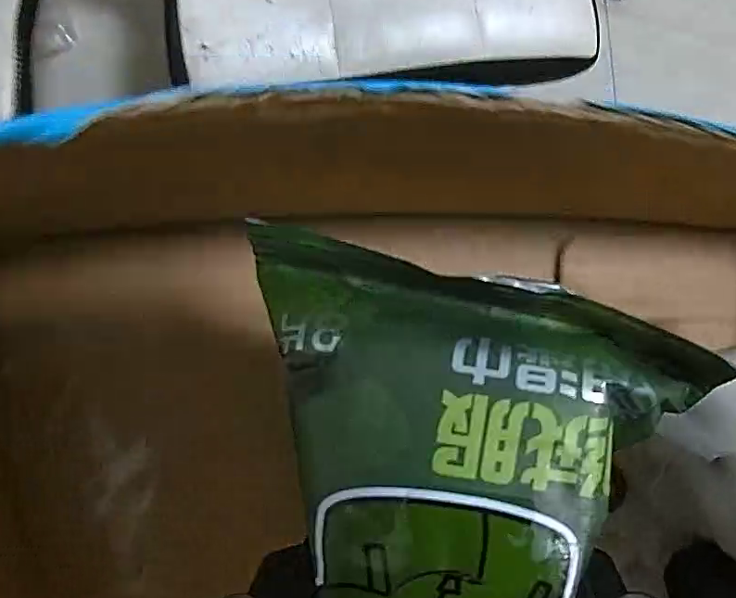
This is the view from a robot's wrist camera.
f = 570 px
green soft packet (x, y)	x=455, y=464
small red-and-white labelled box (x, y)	Not in frame
